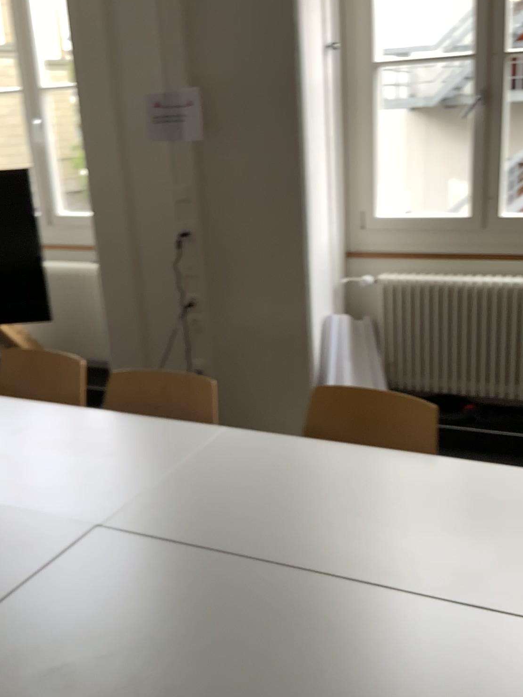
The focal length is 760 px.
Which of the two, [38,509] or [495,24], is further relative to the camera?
[495,24]

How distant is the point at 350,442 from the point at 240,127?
180 centimetres

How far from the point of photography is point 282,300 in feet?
11.9

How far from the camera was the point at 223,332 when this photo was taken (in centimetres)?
382

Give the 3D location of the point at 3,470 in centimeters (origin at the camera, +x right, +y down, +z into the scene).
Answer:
(-69, 33, 205)

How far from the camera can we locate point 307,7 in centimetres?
345

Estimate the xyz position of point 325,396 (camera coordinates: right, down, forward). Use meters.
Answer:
(0.20, 0.15, 2.33)

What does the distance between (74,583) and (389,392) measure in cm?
116

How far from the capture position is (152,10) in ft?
11.3

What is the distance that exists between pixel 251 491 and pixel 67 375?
3.72 feet

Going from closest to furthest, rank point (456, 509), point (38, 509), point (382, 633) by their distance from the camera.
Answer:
point (382, 633), point (456, 509), point (38, 509)

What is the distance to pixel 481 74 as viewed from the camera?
136 inches

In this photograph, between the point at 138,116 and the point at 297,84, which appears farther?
the point at 138,116

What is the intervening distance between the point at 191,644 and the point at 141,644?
0.28 feet

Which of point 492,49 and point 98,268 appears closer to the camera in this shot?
point 492,49

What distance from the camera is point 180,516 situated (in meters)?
1.76

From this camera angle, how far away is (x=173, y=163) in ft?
11.9

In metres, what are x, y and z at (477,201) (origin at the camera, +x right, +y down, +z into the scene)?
(1.06, -0.72, 3.70)

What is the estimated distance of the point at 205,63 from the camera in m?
3.46

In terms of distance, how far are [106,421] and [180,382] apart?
28cm

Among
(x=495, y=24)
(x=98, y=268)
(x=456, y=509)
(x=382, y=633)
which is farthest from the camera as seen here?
(x=98, y=268)

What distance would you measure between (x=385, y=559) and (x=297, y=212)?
2.26m

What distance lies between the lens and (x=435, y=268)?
150 inches
